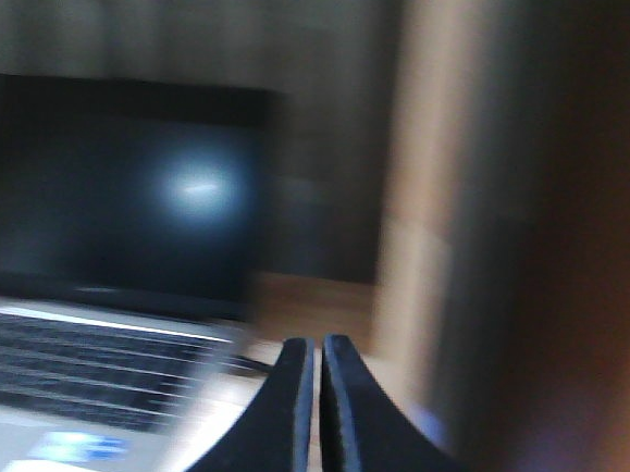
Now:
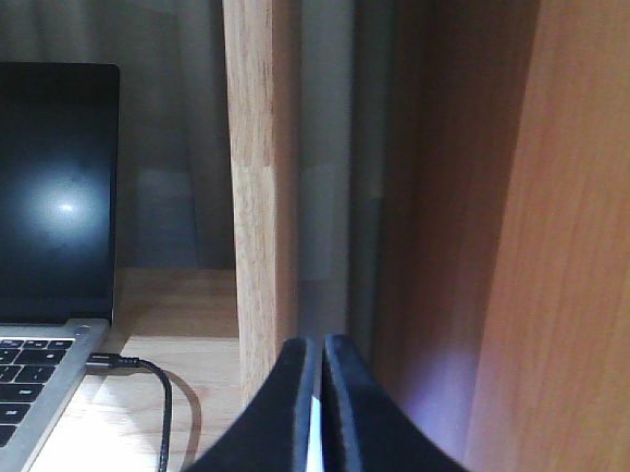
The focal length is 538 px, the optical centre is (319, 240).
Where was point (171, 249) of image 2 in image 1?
[300, 255]
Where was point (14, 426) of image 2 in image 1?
[155, 414]
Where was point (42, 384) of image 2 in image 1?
[183, 377]
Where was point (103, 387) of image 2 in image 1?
[235, 387]
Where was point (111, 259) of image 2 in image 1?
[249, 265]
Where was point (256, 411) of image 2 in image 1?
on the gripper
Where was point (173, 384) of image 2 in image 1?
hidden
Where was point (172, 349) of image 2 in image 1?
hidden
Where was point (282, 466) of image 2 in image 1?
on the gripper
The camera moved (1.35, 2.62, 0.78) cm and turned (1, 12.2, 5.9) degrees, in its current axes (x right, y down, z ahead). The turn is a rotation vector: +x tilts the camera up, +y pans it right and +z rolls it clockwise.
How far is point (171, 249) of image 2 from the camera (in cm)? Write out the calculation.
In image 1: (300, 255)
Lens distortion: small
With the camera's turn undone = (300, 255) rotated by (-1, -12.2, -5.9) degrees = (185, 273)
Disparity in y = 273 - 249 = 24 px
Pixels from centre = 273 - 240 = 33 px
Depth = (focal length · move down - pixels from centre · move ahead) / disparity = (538 · 2.62 - 33 · 0.78) / 24 = (1409.56 - 25.74) / 24 = 1383.82 / 24 = 57.7 cm
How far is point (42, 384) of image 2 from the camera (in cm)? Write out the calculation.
In image 1: (183, 377)
Lens distortion: small
With the camera's turn undone = (183, 377) rotated by (-1, -12.2, -5.9) degrees = (68, 419)
Disparity in y = 419 - 384 = 35 px
Pixels from centre = 419 - 240 = 179 px
Depth = (focal length · move down - pixels from centre · move ahead) / disparity = (538 · 2.62 - 179 · 0.78) / 35 = (1409.56 - 139.62) / 35 = 1269.94 / 35 = 36.3 cm
